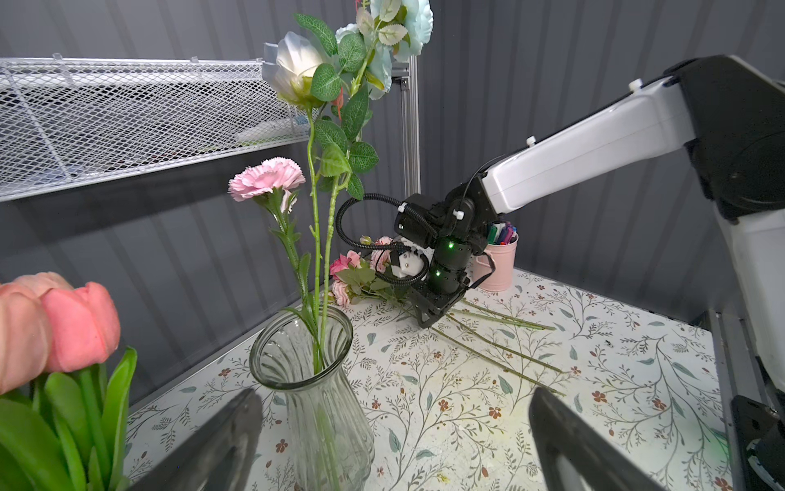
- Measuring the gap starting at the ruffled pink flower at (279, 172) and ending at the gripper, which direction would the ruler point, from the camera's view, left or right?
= right
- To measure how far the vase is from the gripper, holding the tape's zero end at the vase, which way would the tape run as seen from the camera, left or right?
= right
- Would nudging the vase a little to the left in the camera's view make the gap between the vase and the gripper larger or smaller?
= larger
